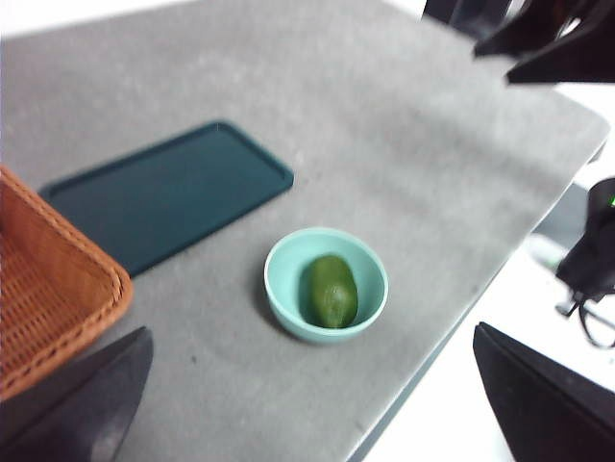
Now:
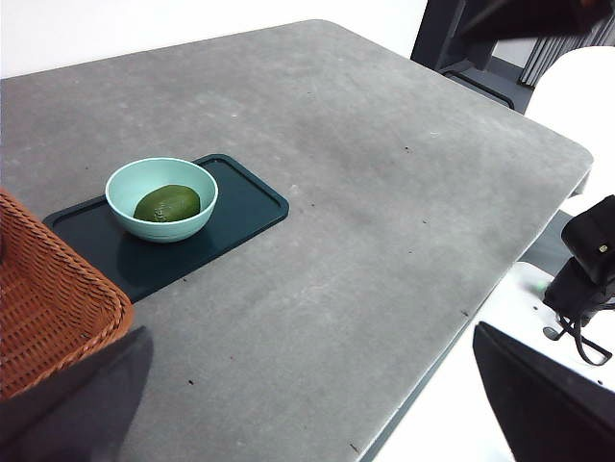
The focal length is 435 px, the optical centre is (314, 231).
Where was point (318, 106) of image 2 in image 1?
[325, 68]
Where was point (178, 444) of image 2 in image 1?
[181, 422]
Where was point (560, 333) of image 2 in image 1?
[572, 308]
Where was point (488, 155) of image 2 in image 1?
[503, 121]
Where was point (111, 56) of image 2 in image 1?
[107, 14]
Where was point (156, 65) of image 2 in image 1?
[154, 24]
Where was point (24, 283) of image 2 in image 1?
[21, 256]
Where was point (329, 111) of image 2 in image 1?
[336, 73]
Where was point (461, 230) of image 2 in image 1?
[473, 201]
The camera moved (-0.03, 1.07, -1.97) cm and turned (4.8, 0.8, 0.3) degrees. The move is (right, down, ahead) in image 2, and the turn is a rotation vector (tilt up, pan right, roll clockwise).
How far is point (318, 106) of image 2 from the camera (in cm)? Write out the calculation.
Match in image 1: (325, 68)
Lens distortion: small
Without the rotation = (325, 68) rotated by (-4.8, -0.8, -0.3) degrees = (318, 108)
Parallax in y = 108 - 106 = 2 px, too small to triangulate
Depth ≈ 85.4 cm
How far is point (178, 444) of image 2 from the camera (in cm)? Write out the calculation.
Match in image 1: (181, 422)
Lens distortion: small
Without the rotation = (181, 422) rotated by (-4.8, -0.8, -0.3) degrees = (170, 469)
Parallax in y = 469 - 444 = 25 px
Pixels from centre = 469 - 231 = 238 px
Depth = (focal length · move down - pixels from centre · move ahead) / parallax = (435 · 1.07 - 238 · (-1.97)) / 25 = (465.45 - (-468.86)) / 25 = 934.31 / 25 = 37.4 cm
